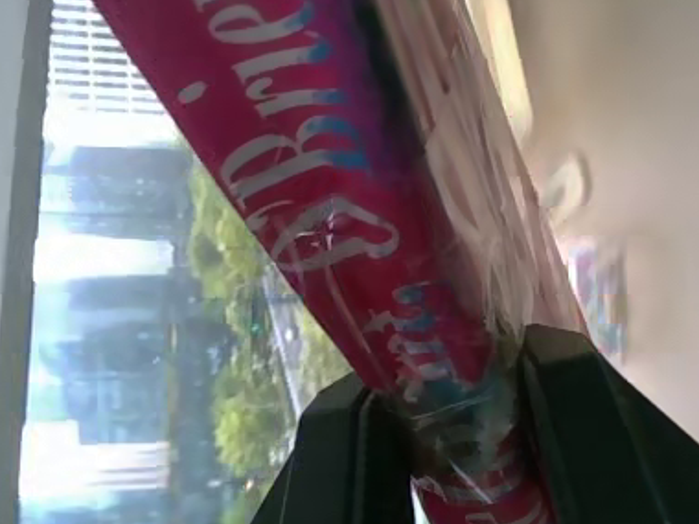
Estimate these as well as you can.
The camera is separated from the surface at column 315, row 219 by 64 millimetres.
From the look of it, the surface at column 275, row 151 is 62 millimetres from the camera.
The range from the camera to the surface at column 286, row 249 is 66 millimetres.
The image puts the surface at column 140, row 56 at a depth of 64 millimetres.
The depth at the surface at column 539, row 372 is 76 millimetres.
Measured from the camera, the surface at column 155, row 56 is 63 millimetres away.
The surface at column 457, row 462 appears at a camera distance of 79 millimetres.
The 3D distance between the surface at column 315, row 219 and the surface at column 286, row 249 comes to 4 millimetres.
